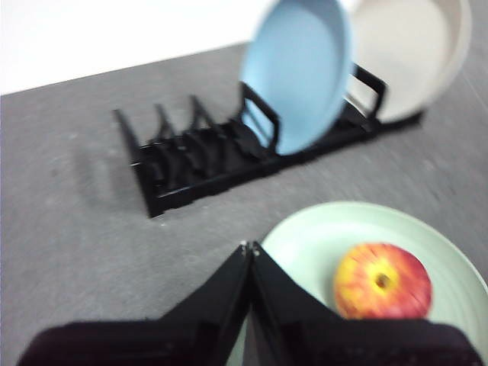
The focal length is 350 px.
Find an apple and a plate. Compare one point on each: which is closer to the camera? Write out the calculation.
Apple: at (382, 281), depth ≈ 26.7 cm
Plate: at (299, 65), depth ≈ 43.3 cm
Depths: 26.7 < 43.3
Answer: apple
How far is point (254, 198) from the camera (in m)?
0.414
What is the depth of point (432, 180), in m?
0.420
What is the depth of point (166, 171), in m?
0.418
